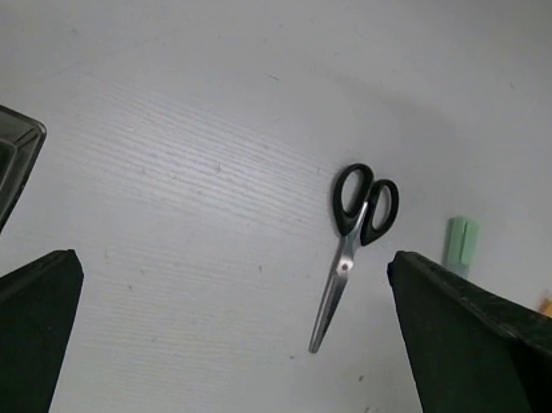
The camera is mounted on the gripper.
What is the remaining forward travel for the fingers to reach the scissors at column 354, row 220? I'd say 17.7 cm.
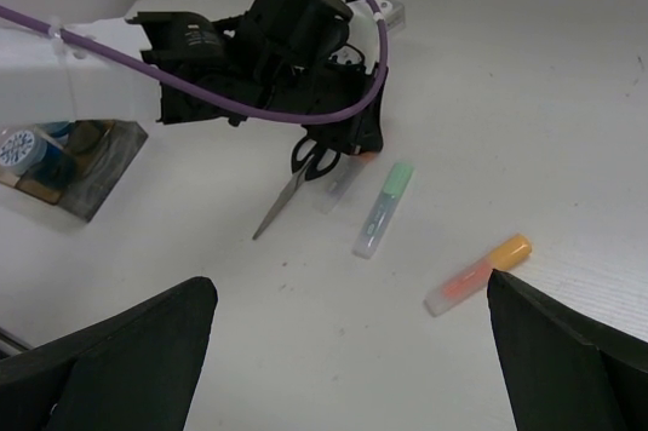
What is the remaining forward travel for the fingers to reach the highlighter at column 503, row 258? I'd say 19.7 cm.
